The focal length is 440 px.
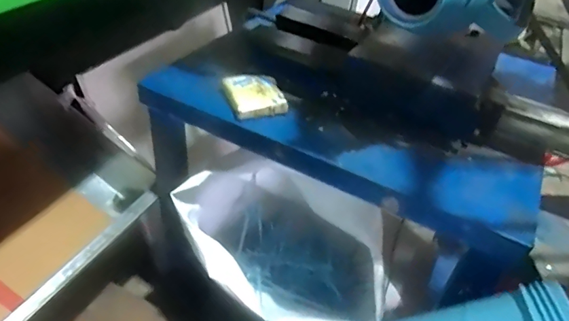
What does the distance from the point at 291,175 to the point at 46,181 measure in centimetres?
63.1

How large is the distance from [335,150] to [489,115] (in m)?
0.24

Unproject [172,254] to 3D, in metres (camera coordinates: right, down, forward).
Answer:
(-0.295, 0.246, 1.169)

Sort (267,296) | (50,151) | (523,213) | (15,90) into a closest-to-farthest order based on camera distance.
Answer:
(523,213) → (267,296) → (15,90) → (50,151)

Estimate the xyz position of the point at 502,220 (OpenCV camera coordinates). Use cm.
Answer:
(28.9, 7.9, 58.7)

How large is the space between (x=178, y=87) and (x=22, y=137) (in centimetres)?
55.6

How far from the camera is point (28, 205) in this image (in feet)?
3.64

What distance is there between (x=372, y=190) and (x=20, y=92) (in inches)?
33.07

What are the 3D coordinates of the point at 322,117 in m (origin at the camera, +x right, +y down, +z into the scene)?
(0.063, -0.070, 0.727)

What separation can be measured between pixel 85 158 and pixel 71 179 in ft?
0.21

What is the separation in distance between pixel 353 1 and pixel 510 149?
2.901 ft

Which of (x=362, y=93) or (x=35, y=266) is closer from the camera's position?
(x=362, y=93)

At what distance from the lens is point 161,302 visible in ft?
3.81

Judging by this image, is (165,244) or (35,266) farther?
(165,244)

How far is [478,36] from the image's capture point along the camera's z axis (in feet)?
2.55

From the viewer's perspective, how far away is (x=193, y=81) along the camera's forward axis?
75.9 centimetres

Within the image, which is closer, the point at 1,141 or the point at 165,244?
the point at 1,141

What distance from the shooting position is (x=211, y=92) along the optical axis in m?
0.73

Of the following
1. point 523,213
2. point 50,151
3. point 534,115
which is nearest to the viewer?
point 523,213

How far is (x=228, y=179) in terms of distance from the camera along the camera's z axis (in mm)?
996

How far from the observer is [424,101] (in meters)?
0.65

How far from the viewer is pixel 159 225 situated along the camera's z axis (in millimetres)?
1152

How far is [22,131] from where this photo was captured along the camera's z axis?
1052mm
